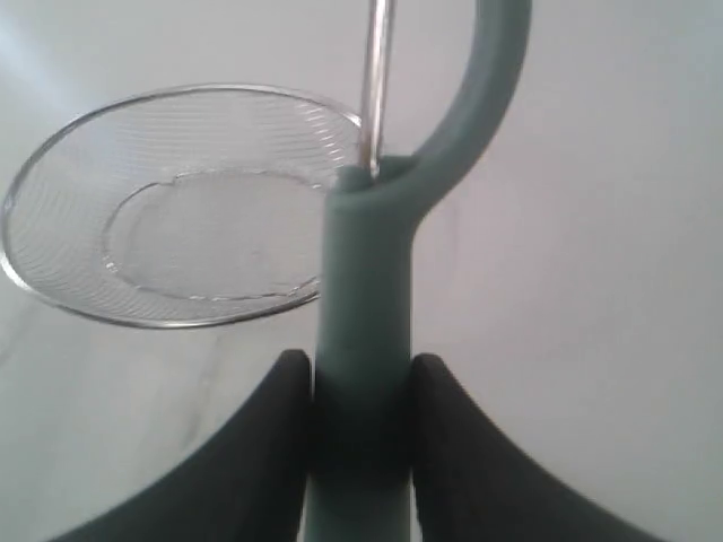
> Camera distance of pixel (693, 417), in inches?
Approximately 13.1 inches.
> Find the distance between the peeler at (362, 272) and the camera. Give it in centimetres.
Approximately 10.4 centimetres.
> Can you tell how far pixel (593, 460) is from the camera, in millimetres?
Approximately 331 millimetres.
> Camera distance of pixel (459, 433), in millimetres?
Approximately 83 millimetres.
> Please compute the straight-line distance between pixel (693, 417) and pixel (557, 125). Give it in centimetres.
Approximately 24.1 centimetres.
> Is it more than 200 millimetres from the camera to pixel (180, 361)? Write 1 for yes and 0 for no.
1
